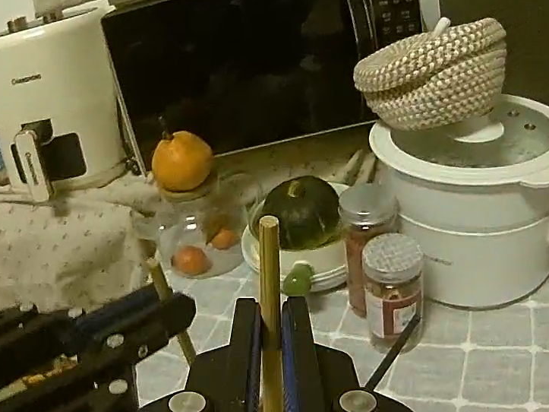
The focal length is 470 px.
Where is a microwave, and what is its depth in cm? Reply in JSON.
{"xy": [242, 61], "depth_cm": 61.3}
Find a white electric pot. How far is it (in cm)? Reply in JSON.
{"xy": [479, 191], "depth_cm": 39.1}
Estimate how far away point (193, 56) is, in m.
0.600
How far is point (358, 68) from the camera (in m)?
0.490
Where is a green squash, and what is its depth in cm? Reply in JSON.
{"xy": [306, 201], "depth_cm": 55.5}
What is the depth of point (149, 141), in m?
0.645
